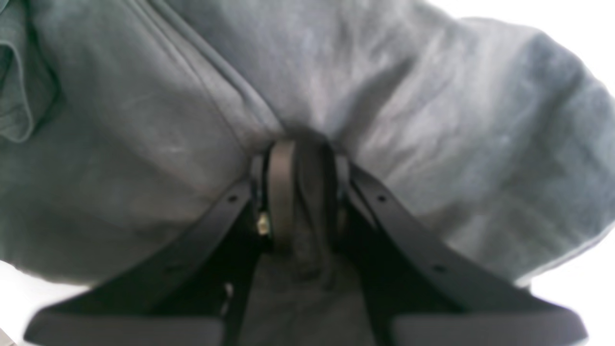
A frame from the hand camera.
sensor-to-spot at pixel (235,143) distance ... 4.3in.
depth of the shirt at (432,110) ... 4.3in.
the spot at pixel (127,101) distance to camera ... 4.2in.
